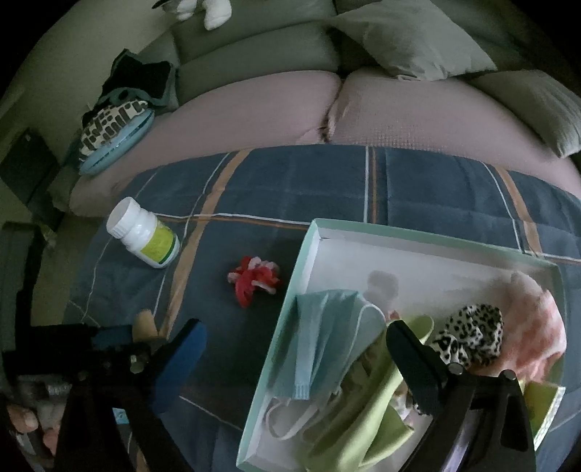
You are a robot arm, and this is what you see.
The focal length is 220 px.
farther from lens, the spot at pixel (338, 349) or the spot at pixel (384, 282)	spot at pixel (384, 282)
farther item, the spot at pixel (374, 360) vs the spot at pixel (326, 329)	spot at pixel (326, 329)
depth to the spot at pixel (327, 93) (m)	0.493
est. distance the spot at pixel (338, 349) to the spot at pixel (374, 360) (m)	0.027
the spot at pixel (134, 261) depth (m)	0.280
distance the spot at pixel (384, 282) to the spot at pixel (134, 261) (m)	0.336
the spot at pixel (309, 435) camera depth (m)	0.134
